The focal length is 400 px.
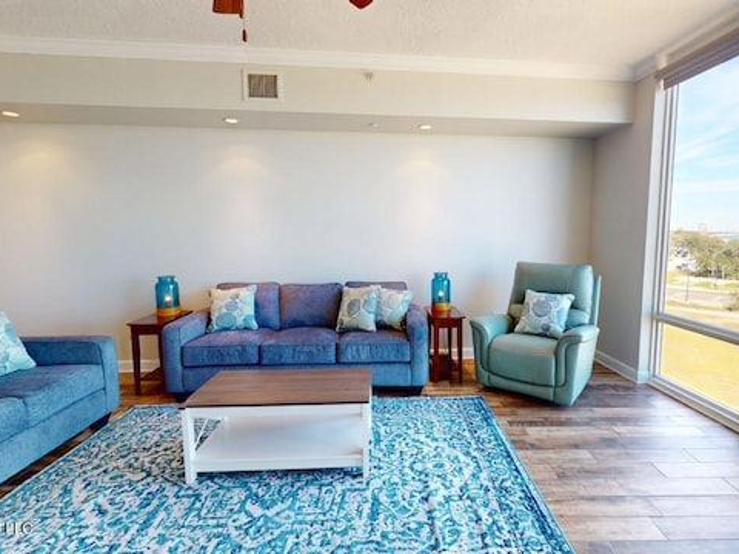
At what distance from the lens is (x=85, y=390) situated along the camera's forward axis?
2.72 metres

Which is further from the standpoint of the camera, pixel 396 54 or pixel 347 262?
pixel 347 262

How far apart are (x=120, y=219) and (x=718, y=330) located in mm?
5141

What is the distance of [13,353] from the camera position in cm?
269

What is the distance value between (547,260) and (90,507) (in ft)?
13.3

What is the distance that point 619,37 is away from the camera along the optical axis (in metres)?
2.85

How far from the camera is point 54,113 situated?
142 inches

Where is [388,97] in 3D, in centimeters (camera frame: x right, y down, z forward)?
(18, -150, 337)

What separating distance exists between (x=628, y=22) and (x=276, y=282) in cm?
360

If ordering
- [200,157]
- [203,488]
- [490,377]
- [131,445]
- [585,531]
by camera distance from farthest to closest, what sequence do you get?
[200,157], [490,377], [131,445], [203,488], [585,531]

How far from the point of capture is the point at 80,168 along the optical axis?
13.1 ft

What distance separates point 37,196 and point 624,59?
5.33 metres

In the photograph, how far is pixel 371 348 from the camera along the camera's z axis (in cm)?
324

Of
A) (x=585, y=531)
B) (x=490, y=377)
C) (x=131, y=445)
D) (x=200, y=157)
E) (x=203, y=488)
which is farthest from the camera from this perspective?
(x=200, y=157)

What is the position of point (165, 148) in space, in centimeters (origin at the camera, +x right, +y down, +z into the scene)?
(-188, -120, 398)

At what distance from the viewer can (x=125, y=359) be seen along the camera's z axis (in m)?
4.20

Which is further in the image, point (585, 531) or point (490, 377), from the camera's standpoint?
point (490, 377)

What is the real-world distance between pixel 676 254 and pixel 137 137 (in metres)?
4.91

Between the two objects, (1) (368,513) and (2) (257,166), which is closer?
(1) (368,513)

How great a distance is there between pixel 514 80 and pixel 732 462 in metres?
3.15

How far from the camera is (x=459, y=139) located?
3987mm

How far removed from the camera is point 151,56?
3337 millimetres

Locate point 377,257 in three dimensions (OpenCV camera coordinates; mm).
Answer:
(111, -197, 4124)
